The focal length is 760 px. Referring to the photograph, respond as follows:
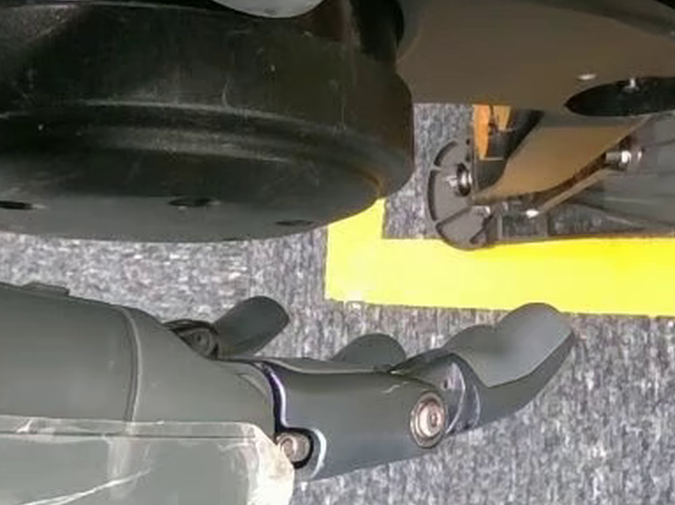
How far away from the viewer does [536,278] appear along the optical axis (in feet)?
2.529

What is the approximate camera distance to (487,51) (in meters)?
0.220

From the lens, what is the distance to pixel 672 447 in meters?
0.691

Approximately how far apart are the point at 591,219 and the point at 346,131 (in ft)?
2.076

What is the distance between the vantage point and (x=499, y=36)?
20.6 centimetres

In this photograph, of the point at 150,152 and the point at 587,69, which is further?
the point at 587,69

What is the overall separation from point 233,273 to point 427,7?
0.836 metres

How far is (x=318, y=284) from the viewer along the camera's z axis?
92.0 centimetres

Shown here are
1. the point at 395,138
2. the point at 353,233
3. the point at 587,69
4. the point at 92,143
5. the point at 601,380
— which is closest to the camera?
the point at 92,143

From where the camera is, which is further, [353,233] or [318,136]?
[353,233]

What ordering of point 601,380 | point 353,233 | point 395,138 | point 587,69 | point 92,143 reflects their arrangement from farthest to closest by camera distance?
point 353,233, point 601,380, point 587,69, point 395,138, point 92,143

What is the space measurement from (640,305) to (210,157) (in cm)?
65.9

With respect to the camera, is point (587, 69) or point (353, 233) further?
point (353, 233)

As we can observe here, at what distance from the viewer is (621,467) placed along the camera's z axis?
0.714m

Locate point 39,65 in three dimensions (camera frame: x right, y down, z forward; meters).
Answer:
(-0.049, -0.031, 0.125)

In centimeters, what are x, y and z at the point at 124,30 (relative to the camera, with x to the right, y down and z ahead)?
(-3.5, -3.7, 12.5)

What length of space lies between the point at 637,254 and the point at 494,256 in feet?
0.477

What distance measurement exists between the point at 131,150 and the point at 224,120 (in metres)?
0.017

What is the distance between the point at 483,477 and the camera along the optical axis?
788 mm

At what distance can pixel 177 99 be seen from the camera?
0.128m

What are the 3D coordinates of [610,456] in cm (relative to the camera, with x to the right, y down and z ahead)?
(26.0, 19.4, 72.0)

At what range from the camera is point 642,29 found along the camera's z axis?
20.9 cm

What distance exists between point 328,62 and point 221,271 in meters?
0.880
